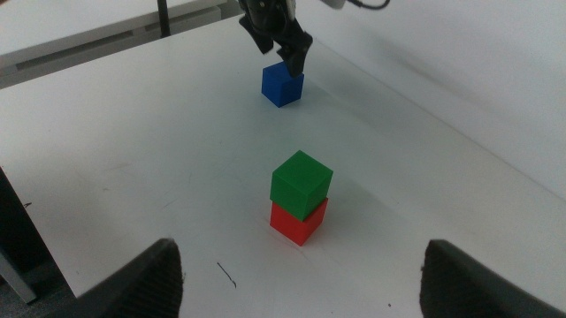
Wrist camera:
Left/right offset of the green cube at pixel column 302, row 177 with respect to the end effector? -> 0.6 inches right
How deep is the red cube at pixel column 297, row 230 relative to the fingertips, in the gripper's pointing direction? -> 12.7 inches
